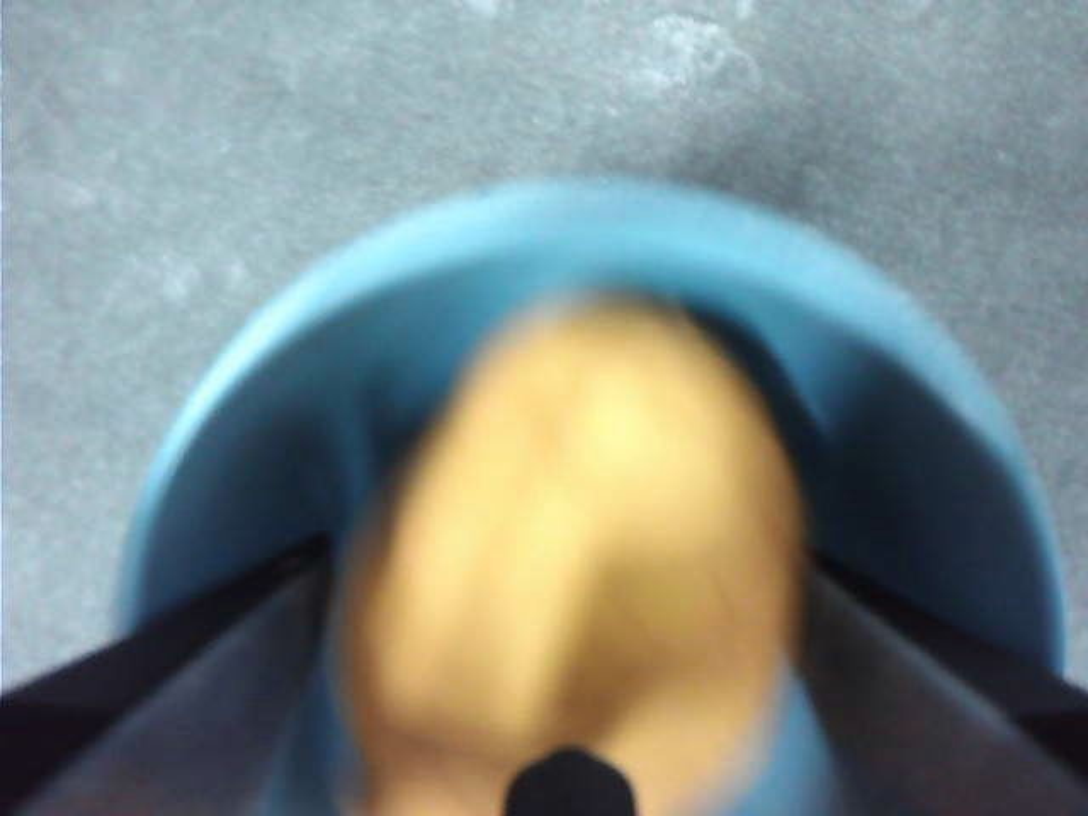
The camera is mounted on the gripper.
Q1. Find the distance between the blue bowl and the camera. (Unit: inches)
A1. Roughly 4.5 inches

